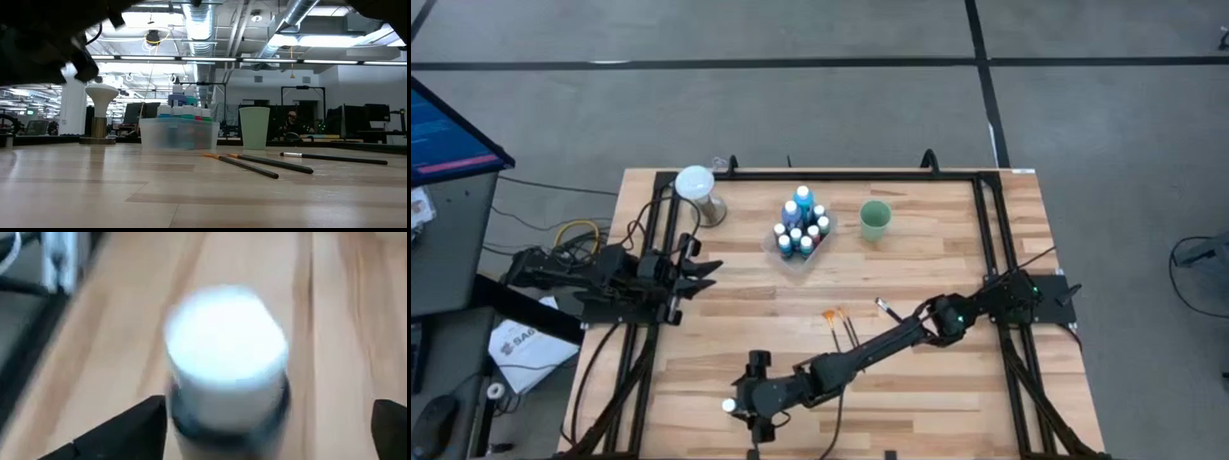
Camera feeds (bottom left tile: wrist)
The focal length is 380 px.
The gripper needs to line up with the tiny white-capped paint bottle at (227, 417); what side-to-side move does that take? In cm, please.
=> 1.2 left
